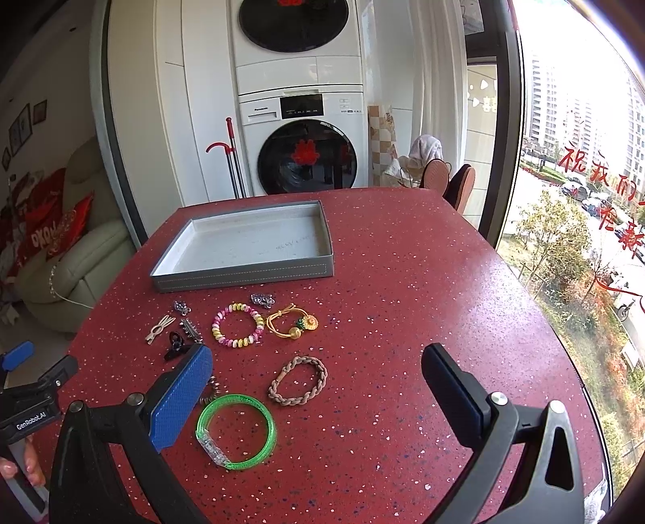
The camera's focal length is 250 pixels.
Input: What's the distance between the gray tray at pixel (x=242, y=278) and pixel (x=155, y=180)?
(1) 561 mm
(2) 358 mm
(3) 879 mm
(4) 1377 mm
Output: 3
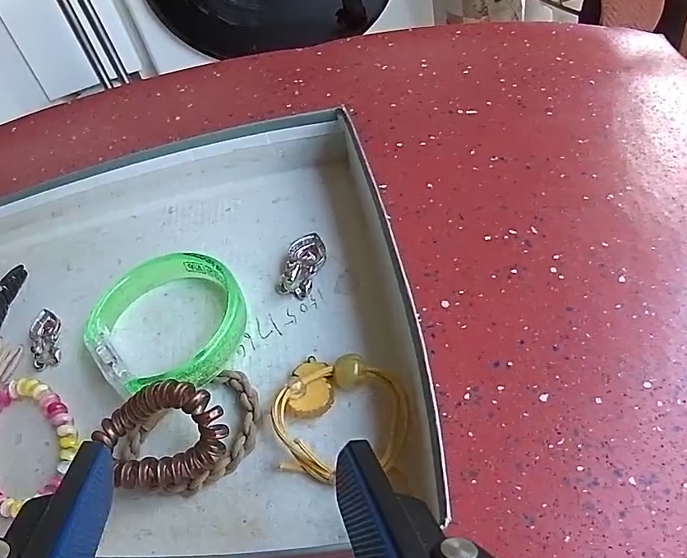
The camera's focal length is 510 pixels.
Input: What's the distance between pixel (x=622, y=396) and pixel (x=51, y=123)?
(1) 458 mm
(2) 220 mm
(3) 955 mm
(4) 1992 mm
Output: 1
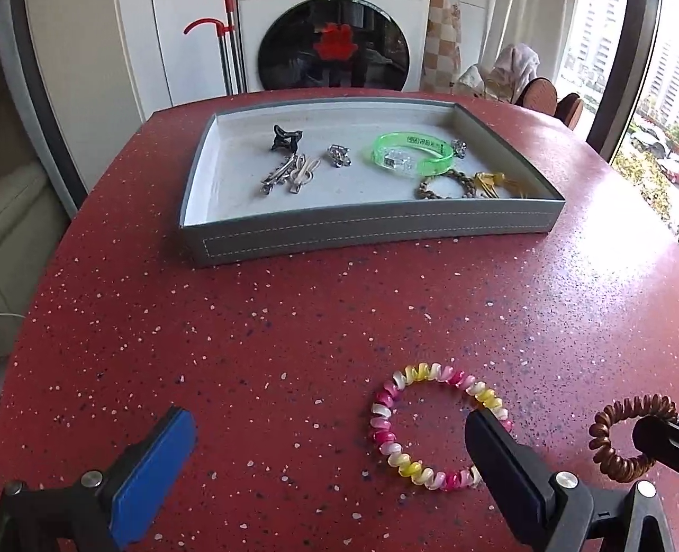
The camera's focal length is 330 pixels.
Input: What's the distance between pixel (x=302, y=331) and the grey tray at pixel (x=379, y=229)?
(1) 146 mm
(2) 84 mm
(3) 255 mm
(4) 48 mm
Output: 2
